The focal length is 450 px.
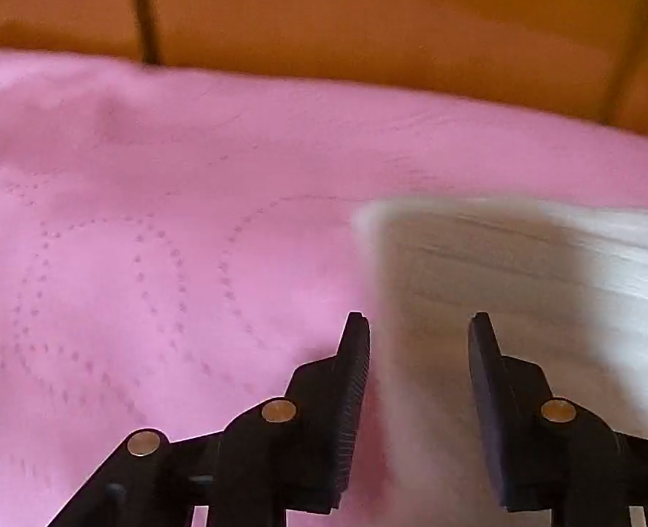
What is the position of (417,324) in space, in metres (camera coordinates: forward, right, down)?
(0.178, 0.037, 0.025)

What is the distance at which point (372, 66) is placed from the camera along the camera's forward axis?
350 mm

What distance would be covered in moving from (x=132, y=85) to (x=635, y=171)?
40.1cm

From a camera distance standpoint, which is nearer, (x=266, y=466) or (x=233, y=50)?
(x=266, y=466)

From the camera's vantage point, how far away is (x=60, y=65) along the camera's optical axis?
1.143 ft

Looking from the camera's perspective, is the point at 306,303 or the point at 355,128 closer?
the point at 306,303

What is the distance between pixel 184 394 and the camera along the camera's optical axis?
0.551ft

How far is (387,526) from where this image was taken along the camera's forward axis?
136mm

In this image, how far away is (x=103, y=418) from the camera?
16.0 cm

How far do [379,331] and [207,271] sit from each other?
85 millimetres

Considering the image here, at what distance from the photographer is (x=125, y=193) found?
0.802 ft

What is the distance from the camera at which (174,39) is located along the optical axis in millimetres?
367

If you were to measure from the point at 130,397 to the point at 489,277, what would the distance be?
0.543 feet

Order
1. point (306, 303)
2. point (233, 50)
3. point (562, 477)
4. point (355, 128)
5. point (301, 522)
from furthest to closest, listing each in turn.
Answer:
point (233, 50) > point (355, 128) > point (306, 303) > point (301, 522) > point (562, 477)

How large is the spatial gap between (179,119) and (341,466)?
0.28 metres

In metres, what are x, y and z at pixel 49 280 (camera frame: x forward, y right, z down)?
(0.205, -0.147, 0.013)

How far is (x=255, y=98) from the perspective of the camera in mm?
315

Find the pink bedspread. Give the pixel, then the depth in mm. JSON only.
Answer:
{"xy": [93, 277], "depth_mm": 205}
